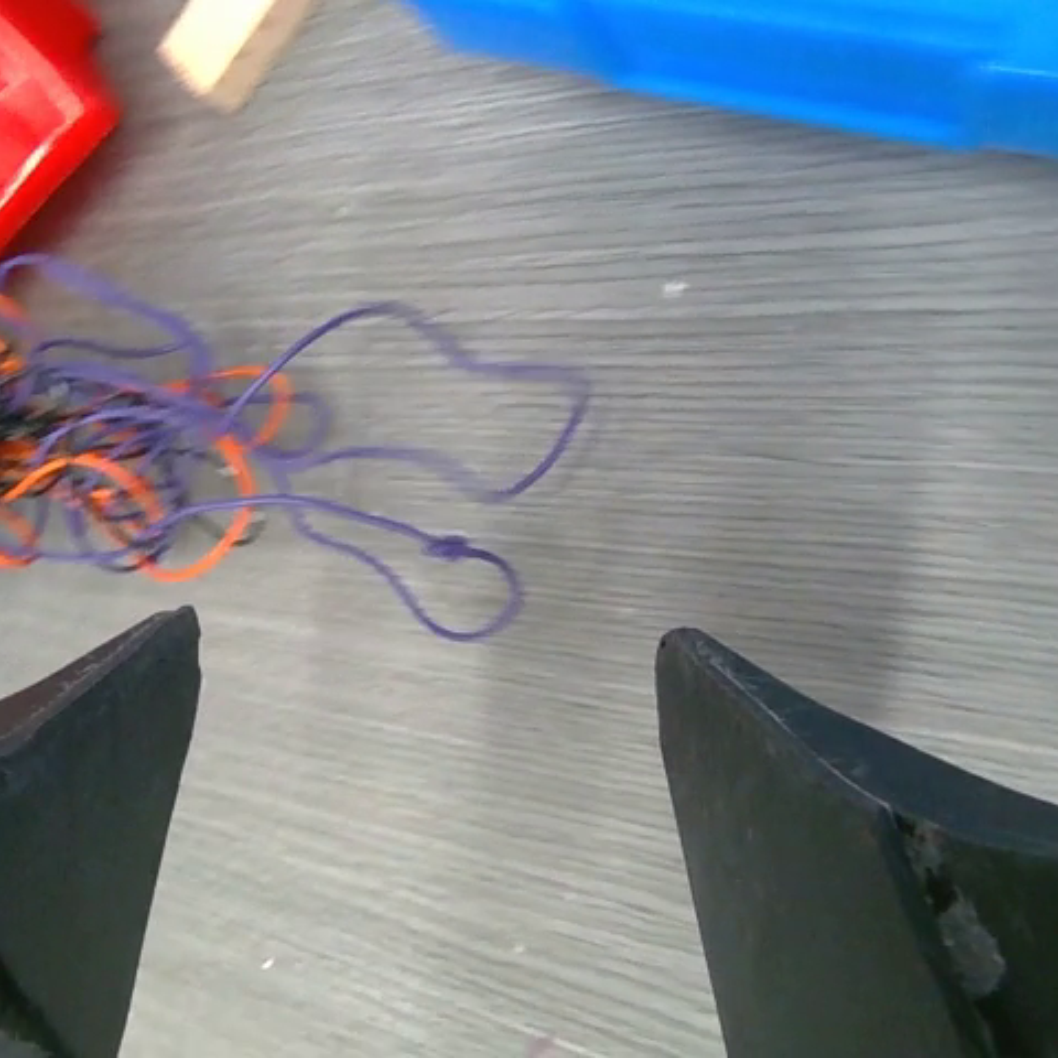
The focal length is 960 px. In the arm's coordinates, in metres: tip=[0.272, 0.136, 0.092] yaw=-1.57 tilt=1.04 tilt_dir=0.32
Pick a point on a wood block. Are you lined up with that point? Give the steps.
Wood block: at (212, 56)
Spot straight below the gripper: (596, 630)
Gap right in the image ≈ -0.100 m
Gap up in the image ≈ 0.156 m
Image right, in the arm's axes = (cos(yaw), sin(yaw)) = (cos(-1.57), sin(-1.57)) = (0.001, -1.000)
Image up, in the arm's axes = (-sin(yaw), cos(yaw)) = (1.000, 0.001)
Move = gap right * image right + gap up * image up = -0.100 * (0.001, -1.000) + 0.156 * (1.000, 0.001) = (0.156, 0.100) m
Goal = tip + move = (0.272, 0.136) + (0.156, 0.100) = (0.428, 0.236) m
Length of the move = sqrt(0.156^2 + 0.100^2) = 0.185 m
Lined up (within 0.02 m)? 0.185 >= 0.02, so no
